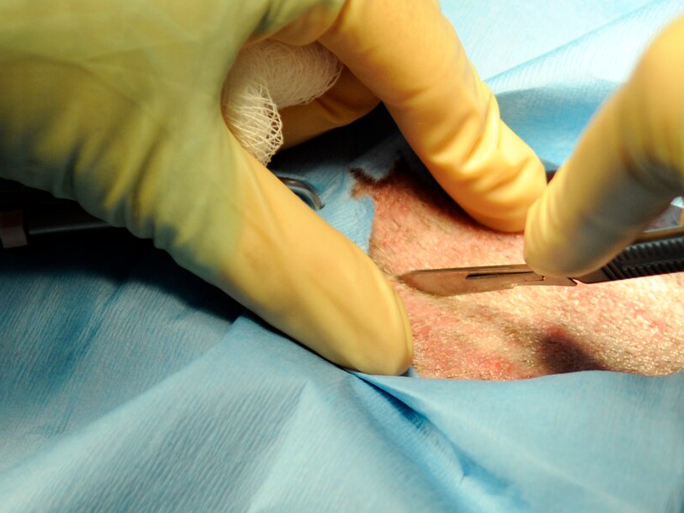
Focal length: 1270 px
Estimate how far from the lens the scalpel blade located at x=479, y=280 is.
a: 11 inches b: 21 inches
a
Estimate how far from the lens the metal surgical instrument located at x=622, y=266 is.
a: 18 inches b: 10 inches c: 31 inches
b
Estimate how far from the lens pixel x=493, y=435 is.
a: 6 inches b: 9 inches c: 16 inches
b
Estimate how far from the lens the white gauze located at x=273, y=89 is.
a: 7 inches b: 11 inches
b
Estimate how far from the lens pixel x=594, y=315 is.
a: 12 inches b: 25 inches
a
